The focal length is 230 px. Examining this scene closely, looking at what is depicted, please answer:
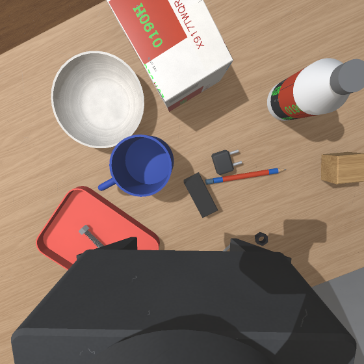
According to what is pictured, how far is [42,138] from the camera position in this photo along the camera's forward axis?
0.375 metres

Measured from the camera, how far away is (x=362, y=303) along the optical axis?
2.061ft

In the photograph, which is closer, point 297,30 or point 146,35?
point 146,35

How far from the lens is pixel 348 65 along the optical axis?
21.8 cm

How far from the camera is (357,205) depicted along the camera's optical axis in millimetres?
394

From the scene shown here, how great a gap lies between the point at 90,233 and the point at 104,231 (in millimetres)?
23

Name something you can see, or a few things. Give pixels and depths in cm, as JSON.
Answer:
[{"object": "box", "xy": [175, 45], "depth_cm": 26.0}, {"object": "block", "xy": [200, 195], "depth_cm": 36.1}, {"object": "plug", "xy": [224, 161], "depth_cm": 35.8}, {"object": "pen", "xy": [244, 175], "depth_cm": 37.6}, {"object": "mug", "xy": [139, 165], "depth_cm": 37.9}, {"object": "nut", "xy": [262, 241], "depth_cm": 40.1}]

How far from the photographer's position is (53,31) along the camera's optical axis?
0.346 meters

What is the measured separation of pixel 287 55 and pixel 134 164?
0.958 feet

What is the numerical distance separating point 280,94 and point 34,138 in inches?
15.03

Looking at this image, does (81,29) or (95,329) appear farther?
(81,29)

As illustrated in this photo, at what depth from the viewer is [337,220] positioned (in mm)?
399

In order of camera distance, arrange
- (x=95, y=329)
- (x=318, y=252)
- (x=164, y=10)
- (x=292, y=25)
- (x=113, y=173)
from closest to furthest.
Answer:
1. (x=95, y=329)
2. (x=164, y=10)
3. (x=113, y=173)
4. (x=292, y=25)
5. (x=318, y=252)

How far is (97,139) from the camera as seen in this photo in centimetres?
35.5

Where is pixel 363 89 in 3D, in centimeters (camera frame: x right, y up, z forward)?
(28.4, 14.5, 36.0)

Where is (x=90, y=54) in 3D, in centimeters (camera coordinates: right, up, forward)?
(-12.8, 17.7, 31.9)

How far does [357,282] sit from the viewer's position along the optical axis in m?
0.695

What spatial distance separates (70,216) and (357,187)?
0.492 meters
